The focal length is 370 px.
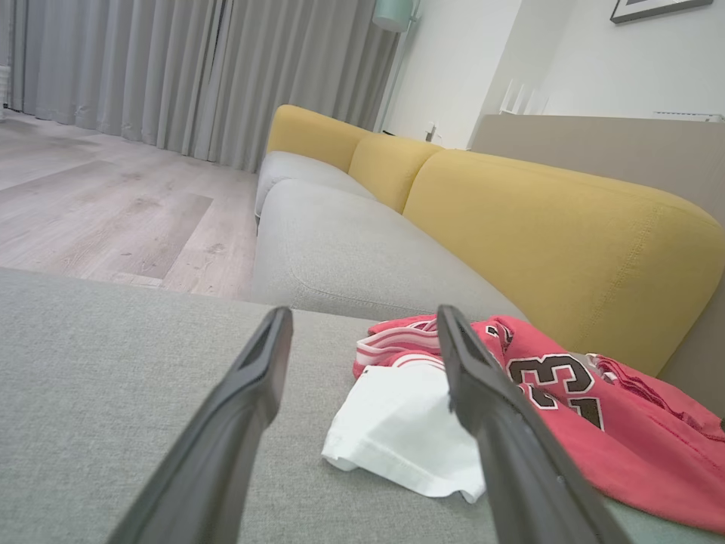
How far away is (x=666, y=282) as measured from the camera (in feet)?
2.343

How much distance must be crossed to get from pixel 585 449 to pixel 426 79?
2729 mm

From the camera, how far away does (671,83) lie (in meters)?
1.256

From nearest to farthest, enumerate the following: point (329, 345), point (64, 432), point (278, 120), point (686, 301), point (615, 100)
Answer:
point (64, 432)
point (329, 345)
point (686, 301)
point (615, 100)
point (278, 120)

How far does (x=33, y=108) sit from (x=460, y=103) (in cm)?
320.6

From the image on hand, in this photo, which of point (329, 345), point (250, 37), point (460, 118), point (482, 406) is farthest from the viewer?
point (250, 37)

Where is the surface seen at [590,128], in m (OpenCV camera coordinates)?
(0.739, -0.466, 1.197)

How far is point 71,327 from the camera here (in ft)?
0.908

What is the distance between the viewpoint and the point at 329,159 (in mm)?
2712

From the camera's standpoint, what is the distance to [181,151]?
321.9cm

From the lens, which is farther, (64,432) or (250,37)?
(250,37)

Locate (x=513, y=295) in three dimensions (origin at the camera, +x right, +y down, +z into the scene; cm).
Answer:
(38.0, 6.1, 92.8)

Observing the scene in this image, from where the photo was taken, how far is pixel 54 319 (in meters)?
0.281

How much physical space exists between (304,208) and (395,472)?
88.7 cm

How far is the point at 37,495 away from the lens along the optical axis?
0.159 m

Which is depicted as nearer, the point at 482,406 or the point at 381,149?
the point at 482,406

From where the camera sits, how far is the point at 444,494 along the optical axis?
0.225 metres

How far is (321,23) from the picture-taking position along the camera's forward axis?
3129 millimetres

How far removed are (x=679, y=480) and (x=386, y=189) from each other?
5.593 feet

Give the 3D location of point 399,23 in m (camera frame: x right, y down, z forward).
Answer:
(0.290, -1.956, 2.960)

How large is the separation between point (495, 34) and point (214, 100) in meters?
2.309

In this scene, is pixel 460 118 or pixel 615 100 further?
pixel 460 118

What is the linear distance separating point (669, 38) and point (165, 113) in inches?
129.69
